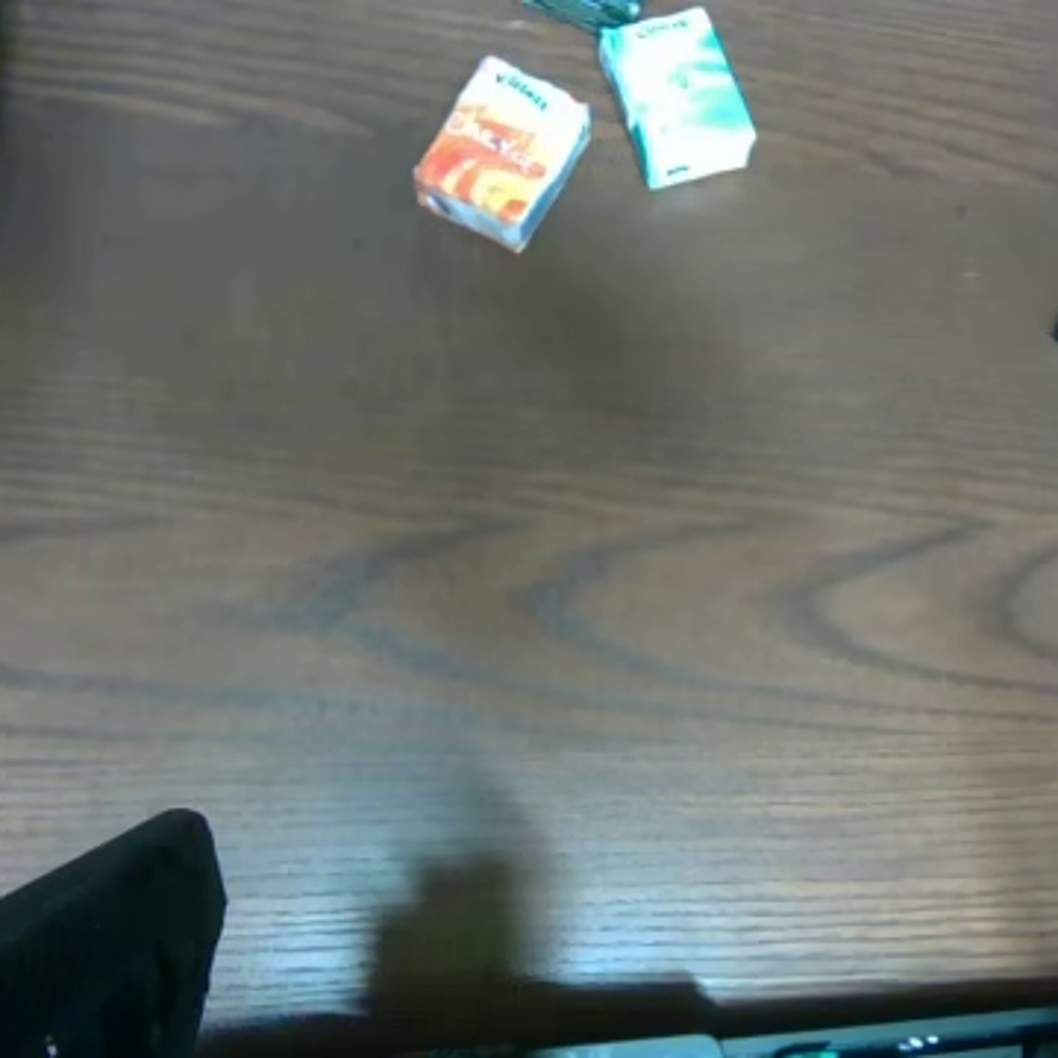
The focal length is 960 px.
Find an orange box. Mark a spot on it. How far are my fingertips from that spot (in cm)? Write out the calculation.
Where the fingertips would meet: at (659, 869), depth ~ 9.5 cm
Orange box: at (498, 163), depth ~ 41.4 cm
Ahead = object depth - fingertip depth = 41.4 - 9.5 = 31.9 cm
Right of the fingertips ~ -7.4 cm
Down from the fingertips ~ -19.4 cm
Total distance = sqrt(ahead**2 + right**2 + down**2) = sqrt(31.9**2 + (-7.4)**2 + (-19.4)**2) = 38.1 cm
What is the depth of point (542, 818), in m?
0.389
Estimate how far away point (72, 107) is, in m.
0.414
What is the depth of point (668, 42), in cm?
43.9
